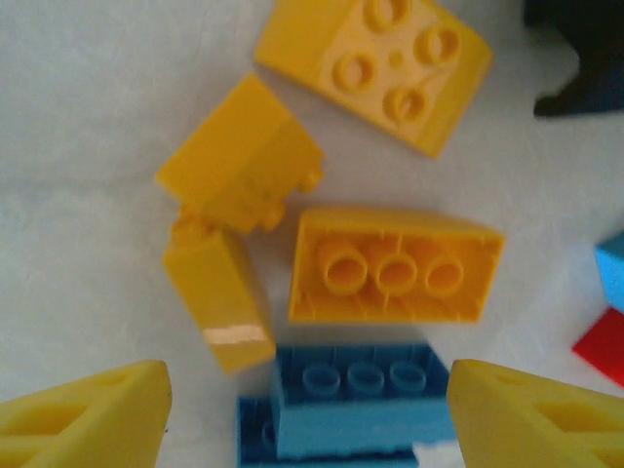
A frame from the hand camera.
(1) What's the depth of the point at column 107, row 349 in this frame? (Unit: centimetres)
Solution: ~13.1 cm
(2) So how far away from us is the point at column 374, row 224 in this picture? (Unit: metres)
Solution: ~0.108 m
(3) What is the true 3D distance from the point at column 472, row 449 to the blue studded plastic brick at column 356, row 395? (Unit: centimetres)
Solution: ~4.8 cm
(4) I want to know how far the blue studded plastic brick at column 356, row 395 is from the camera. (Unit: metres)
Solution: ~0.125 m
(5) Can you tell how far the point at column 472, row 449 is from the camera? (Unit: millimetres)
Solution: ~82 mm
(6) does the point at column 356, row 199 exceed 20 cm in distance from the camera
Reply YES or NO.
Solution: NO
